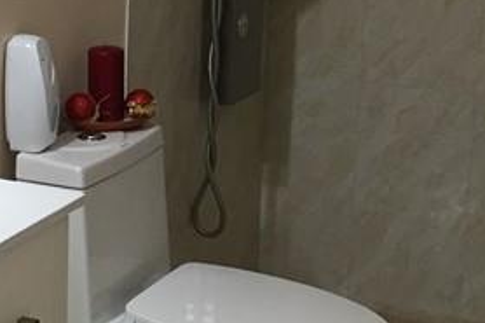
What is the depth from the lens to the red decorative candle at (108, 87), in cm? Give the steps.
Opposite edges: (106, 44), (105, 121)
Actual size across the view ≈ 15.4 cm
Size in pixels = sqrt((106 - 105)^2 + (121 - 44)^2) = 77 px
Focal length ≈ 1500 px
Distance from the camera = focal length * actual size / size in pixels = 1500 * 15.4 / 77 = 300.0 cm
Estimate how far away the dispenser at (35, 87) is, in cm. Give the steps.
Opposite edges: (30, 34), (32, 154)
Actual size across the view ≈ 21.5 cm
Size in pixels = sqrt((32 - 30)^2 + (154 - 34)^2) = 120 px
Distance from the camera = focal length * actual size / size in pixels = 1500 * 21.5 / 120 = 268.8 cm
